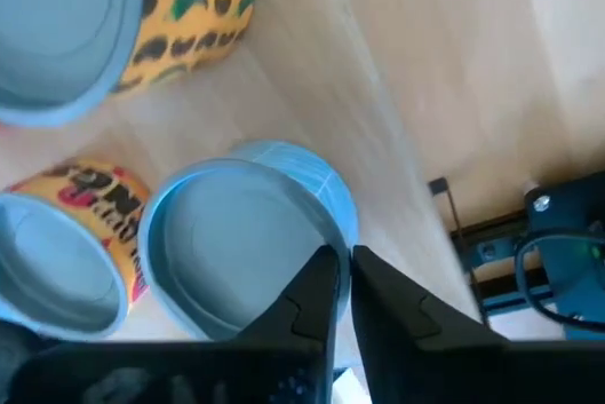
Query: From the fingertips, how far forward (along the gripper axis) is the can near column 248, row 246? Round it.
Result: About 1 centimeter
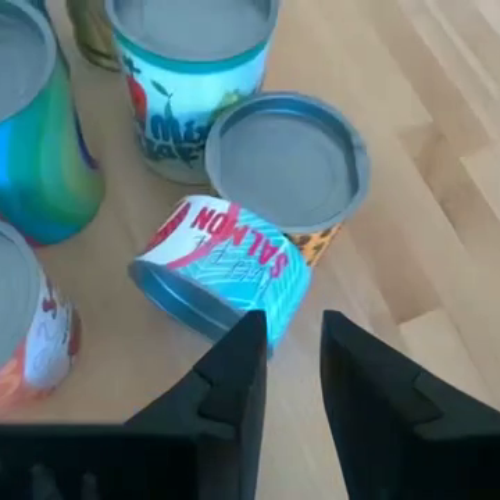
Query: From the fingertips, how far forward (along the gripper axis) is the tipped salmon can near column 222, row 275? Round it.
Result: About 4 centimeters
